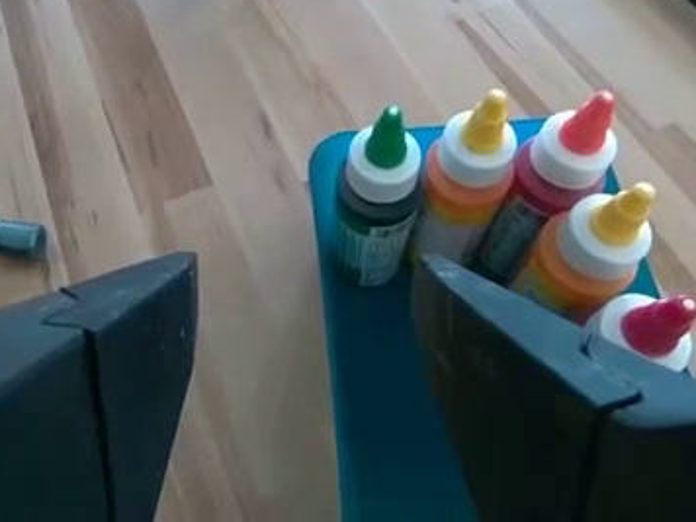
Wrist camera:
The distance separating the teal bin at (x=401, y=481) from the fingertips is 20.6cm.
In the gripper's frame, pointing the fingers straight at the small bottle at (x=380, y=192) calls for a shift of 3.7cm right and 3.7cm down.
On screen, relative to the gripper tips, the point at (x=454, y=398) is lower.
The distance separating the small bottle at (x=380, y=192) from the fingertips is 13.9cm.
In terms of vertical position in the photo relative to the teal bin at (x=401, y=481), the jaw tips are further up.
